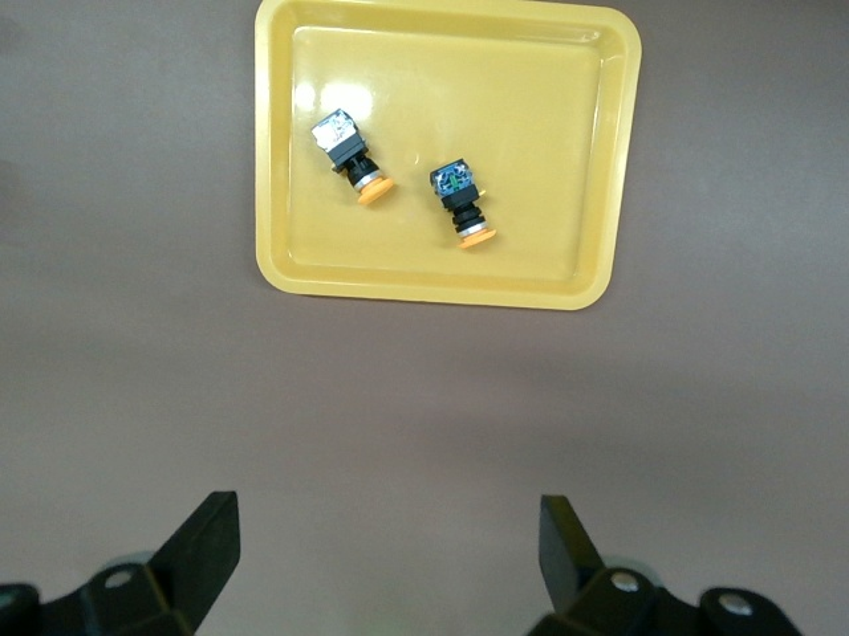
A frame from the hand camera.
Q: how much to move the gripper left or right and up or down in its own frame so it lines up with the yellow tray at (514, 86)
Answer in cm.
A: In the tool frame, pointing the fingers straight at the yellow tray at (514, 86) calls for a shift of 9.4 cm to the right and 23.9 cm up.
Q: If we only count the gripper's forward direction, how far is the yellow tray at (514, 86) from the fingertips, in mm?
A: Depth-wise, along the approach, the yellow tray at (514, 86) lies in front of the fingers by 341 mm.
